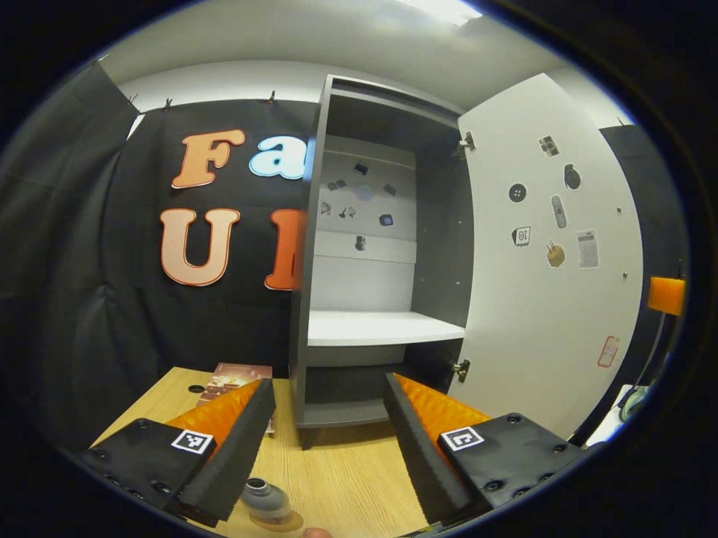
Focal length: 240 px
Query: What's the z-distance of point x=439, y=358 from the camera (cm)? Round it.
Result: 53
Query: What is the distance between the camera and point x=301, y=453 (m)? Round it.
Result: 0.38
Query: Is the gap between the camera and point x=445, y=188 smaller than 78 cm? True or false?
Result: true
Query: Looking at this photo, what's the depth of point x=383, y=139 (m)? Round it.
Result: 0.66
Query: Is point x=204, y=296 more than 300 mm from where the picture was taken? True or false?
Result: true
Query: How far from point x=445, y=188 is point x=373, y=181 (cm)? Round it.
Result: 23
